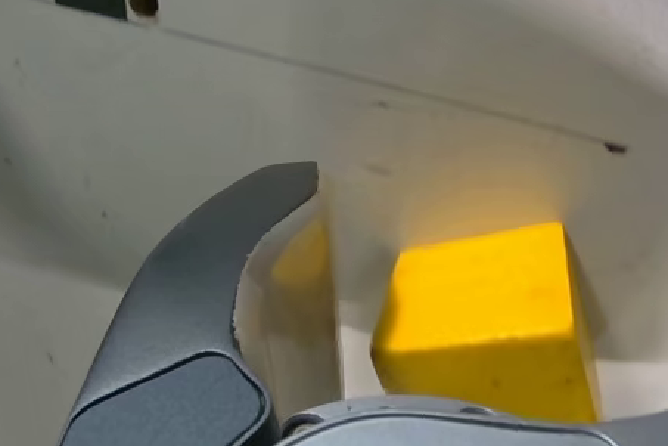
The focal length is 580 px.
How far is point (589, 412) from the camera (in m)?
0.114
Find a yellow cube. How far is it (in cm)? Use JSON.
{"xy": [481, 325], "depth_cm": 11.6}
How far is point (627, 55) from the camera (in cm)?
11.2
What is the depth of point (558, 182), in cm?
12.9
